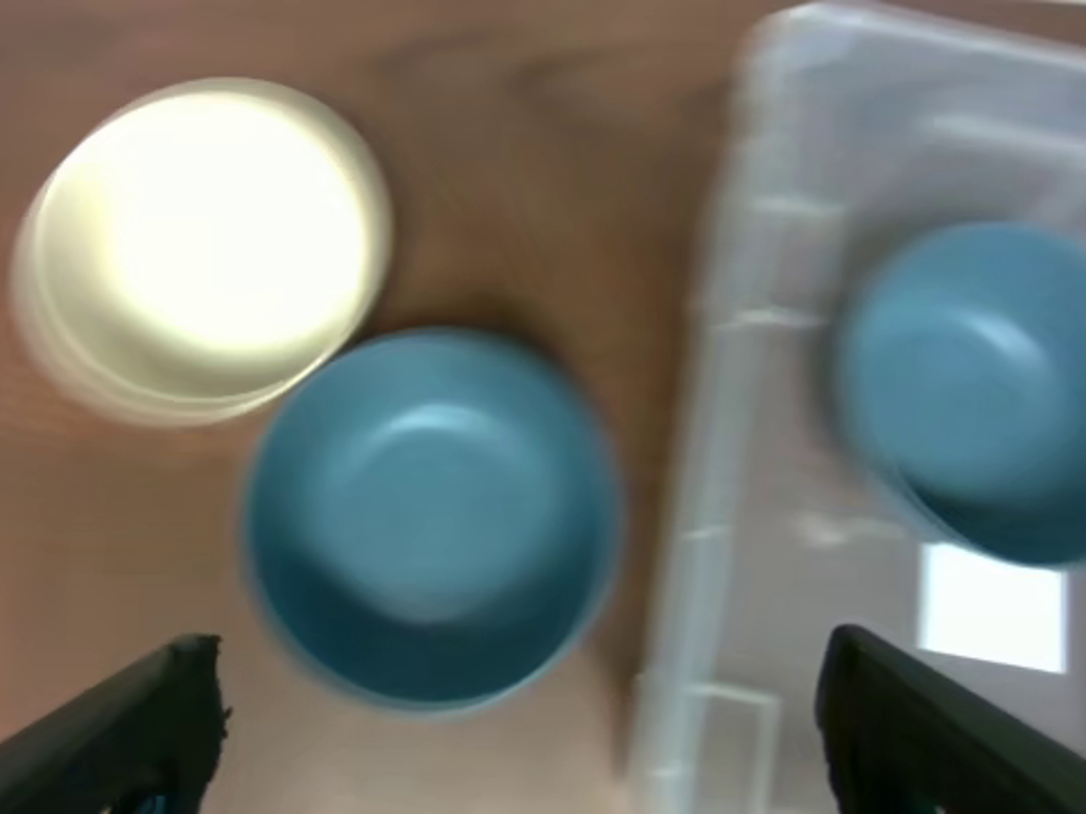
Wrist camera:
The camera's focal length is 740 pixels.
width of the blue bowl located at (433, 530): 17 cm
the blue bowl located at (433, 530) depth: 39 cm
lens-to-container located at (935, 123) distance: 33 cm
